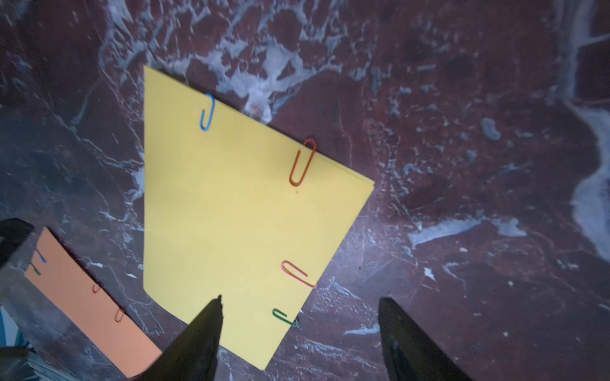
Ignoring left-right and up-down, how far ahead of the fingers along the tool axis is the pink paperclip near (299, 273)?
Answer:
That'd be 49 mm.
How far does the TCP still need to travel forward to reach the level of the red paperclip near (303, 162)?
Answer:
Looks like 54 mm.
What depth would a depth sensor at the camera report for the green paperclip near (283, 316)?
Answer:
Roughly 175 mm.
lateral offset of the green paperclip near (283, 316) from the gripper fingers?
Answer:
Should be 14 mm to the left.
